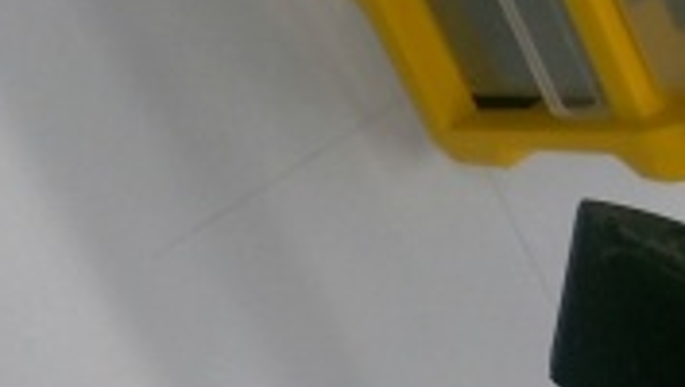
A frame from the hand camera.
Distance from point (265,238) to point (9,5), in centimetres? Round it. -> It comes to 13 cm.
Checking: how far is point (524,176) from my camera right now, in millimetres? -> It's about 371 mm away.
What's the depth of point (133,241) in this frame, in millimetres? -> Maybe 312 mm.
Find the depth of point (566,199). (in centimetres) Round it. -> Roughly 38 cm.
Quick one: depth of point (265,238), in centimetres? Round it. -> It's roughly 33 cm from the lens.
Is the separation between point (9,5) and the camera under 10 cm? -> no
